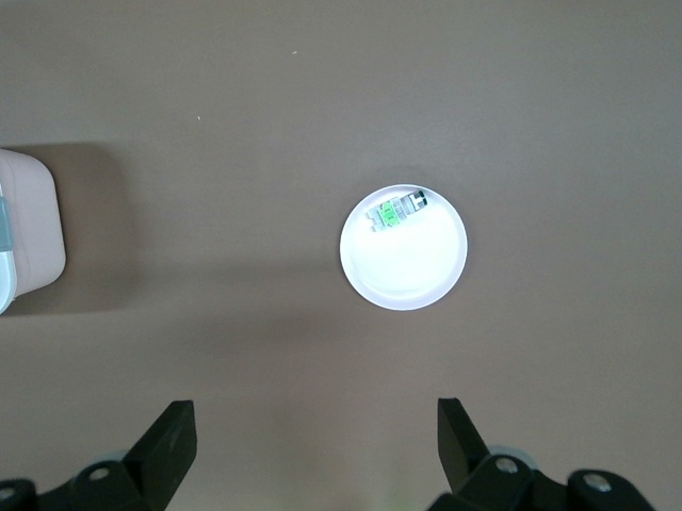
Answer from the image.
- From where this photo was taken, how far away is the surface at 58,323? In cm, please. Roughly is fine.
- About 65 centimeters.
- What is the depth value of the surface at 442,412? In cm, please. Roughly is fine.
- About 14 centimeters.
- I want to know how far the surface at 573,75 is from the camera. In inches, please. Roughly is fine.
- About 23 inches.
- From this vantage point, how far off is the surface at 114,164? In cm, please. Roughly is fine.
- About 61 centimeters.
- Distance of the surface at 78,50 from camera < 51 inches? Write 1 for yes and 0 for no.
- 1
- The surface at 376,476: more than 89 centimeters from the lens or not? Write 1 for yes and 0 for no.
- 0
